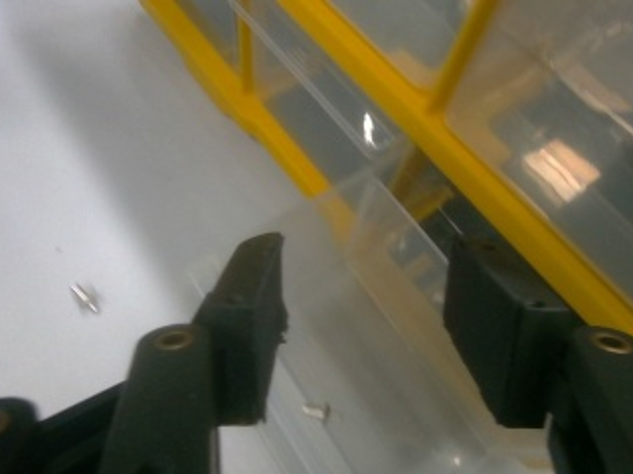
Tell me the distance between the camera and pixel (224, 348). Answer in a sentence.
The camera is separated from pixel (224, 348) by 7.3 centimetres.
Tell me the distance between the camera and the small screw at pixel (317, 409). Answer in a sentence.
The camera is separated from the small screw at pixel (317, 409) by 21.3 centimetres.
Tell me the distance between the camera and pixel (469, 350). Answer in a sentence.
The camera is separated from pixel (469, 350) by 8.9 centimetres.
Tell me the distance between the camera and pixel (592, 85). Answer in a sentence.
The camera is separated from pixel (592, 85) by 10.9 centimetres.
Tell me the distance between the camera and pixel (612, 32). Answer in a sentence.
The camera is separated from pixel (612, 32) by 10.1 centimetres.
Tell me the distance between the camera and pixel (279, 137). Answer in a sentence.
The camera is separated from pixel (279, 137) by 25.8 centimetres.
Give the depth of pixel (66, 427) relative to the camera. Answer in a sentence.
In this image, the depth of pixel (66, 427) is roughly 6.1 centimetres.
